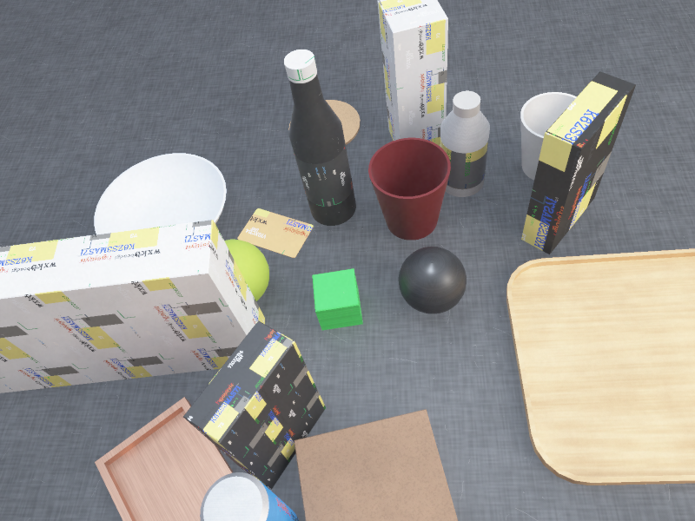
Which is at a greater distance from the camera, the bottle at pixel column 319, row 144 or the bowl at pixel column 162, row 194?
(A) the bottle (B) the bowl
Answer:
(B) the bowl
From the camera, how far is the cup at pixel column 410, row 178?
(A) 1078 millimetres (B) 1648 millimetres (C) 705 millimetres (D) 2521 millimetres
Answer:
(C) 705 millimetres
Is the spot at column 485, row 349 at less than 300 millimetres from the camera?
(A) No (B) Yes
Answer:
(A) No
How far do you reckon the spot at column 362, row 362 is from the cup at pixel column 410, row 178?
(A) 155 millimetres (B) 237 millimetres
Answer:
(B) 237 millimetres
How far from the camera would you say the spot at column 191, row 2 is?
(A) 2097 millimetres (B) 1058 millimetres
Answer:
(B) 1058 millimetres
